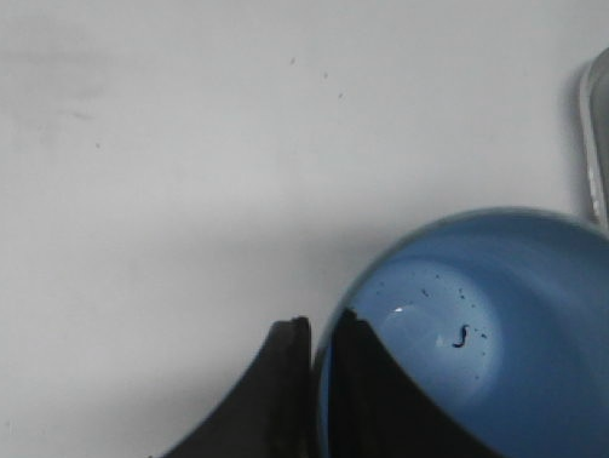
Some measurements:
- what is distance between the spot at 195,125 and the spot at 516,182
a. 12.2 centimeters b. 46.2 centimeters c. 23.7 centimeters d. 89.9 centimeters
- a
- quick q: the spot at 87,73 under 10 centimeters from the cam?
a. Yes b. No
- b
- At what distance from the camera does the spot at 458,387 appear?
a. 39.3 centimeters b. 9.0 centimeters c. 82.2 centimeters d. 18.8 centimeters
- d
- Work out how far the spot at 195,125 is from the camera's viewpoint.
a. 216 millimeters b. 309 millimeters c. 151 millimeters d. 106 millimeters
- a
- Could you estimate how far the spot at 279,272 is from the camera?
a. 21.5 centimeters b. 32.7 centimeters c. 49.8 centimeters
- a
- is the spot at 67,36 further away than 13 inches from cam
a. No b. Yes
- a
